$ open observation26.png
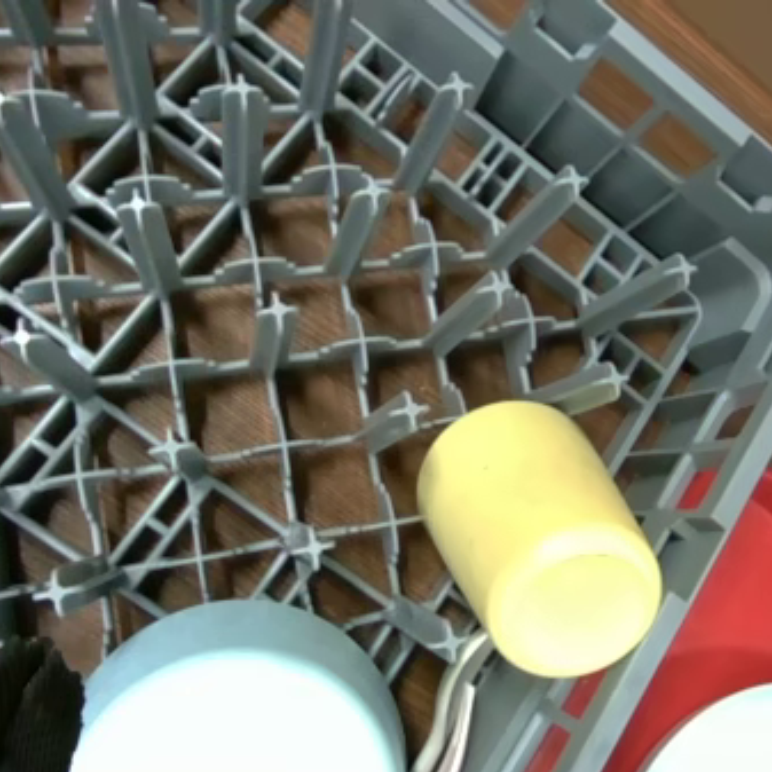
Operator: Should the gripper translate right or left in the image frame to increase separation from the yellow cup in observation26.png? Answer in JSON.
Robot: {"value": "left"}
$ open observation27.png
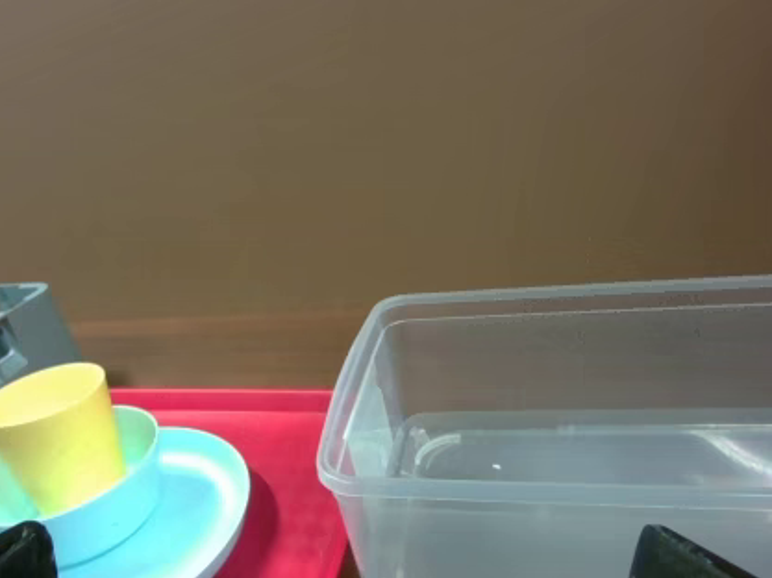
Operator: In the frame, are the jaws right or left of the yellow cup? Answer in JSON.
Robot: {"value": "right"}
